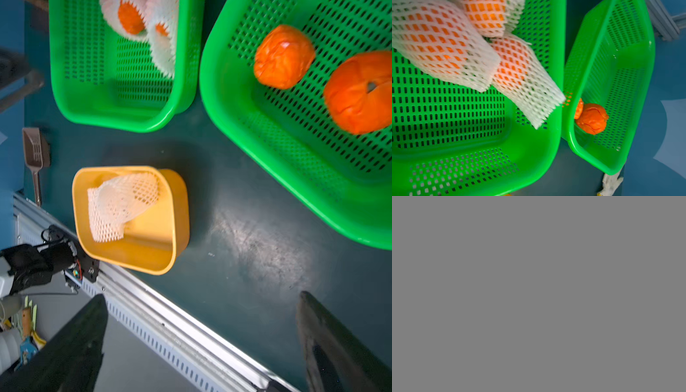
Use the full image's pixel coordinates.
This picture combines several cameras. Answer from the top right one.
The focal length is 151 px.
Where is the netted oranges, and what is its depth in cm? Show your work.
Location: (436, 36)
Edges: (421, 69), (455, 5)
Apparent size = √((455 - 421)² + (69 - 5)²) = 72 px
Physical size ≈ 7.8 cm
Depth = focal length × physical size / apparent size = 151 × 7.8 / 72 = 16.4 cm
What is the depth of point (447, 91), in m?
0.223
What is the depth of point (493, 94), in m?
0.263
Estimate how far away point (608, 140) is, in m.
0.414
